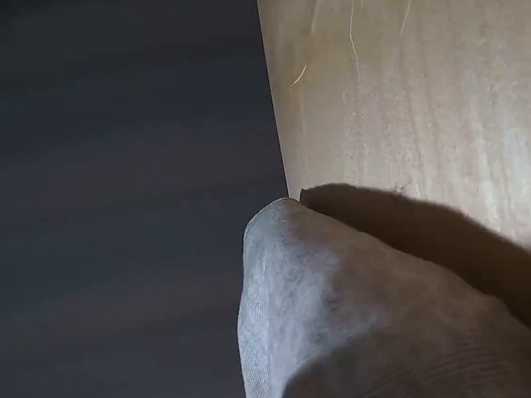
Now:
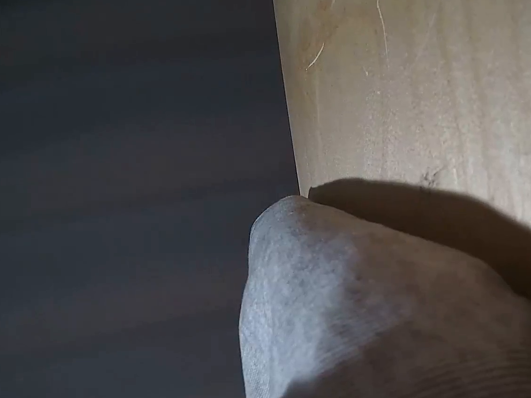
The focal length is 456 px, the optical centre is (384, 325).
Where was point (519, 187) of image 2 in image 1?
[465, 202]
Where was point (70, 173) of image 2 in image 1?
[67, 180]
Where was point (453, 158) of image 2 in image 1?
[415, 174]
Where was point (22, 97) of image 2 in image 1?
[19, 106]
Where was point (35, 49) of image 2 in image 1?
[30, 59]
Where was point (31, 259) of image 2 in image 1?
[30, 265]
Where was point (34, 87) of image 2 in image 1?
[30, 97]
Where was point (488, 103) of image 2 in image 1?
[440, 131]
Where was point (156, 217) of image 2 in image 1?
[152, 221]
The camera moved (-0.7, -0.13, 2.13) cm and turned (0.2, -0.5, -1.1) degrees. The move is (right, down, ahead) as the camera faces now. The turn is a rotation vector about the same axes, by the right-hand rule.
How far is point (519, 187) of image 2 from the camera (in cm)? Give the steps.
Same point in image 1: (465, 202)
Lens distortion: small
Corrected for the turn = (465, 202) rotated by (-0.2, 0.5, 1.1) degrees = (471, 205)
Parallax in x = 471 - 519 = -48 px
Pixels from centre = 471 - 384 = 87 px
Depth = (focal length * move right - pixels from centre * move ahead) / parallax = (456 * (-0.7) - 87 * 2.13) / (-48) = (-319.2 - 185.31) / (-48) = -504.51 / (-48) = 10.5 cm
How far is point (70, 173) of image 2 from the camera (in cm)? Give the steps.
Same point in image 1: (67, 180)
Lens distortion: too large to triangulate
Depth by eye ~ 65.2 cm
